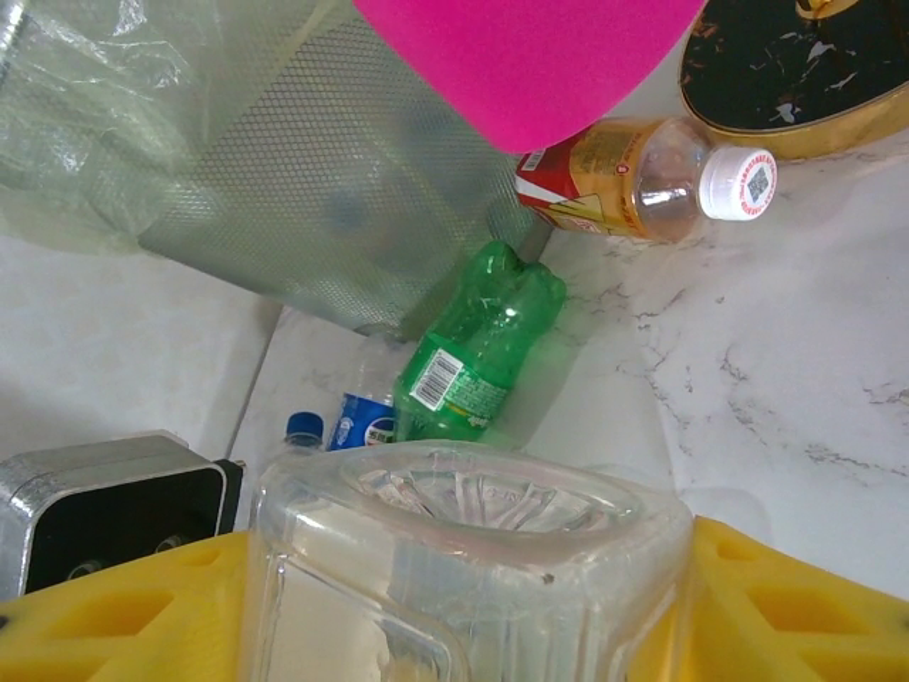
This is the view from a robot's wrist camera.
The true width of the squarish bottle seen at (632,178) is 2 inches.
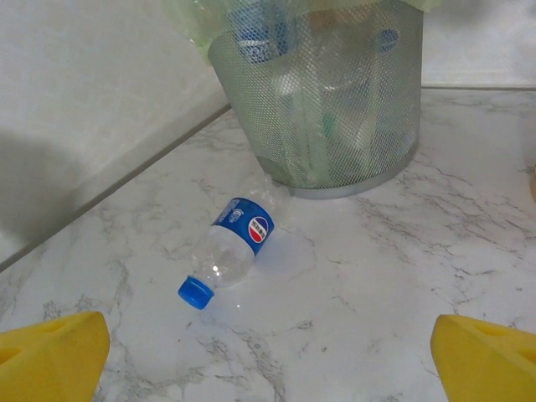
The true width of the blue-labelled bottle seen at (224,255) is 2 inches.
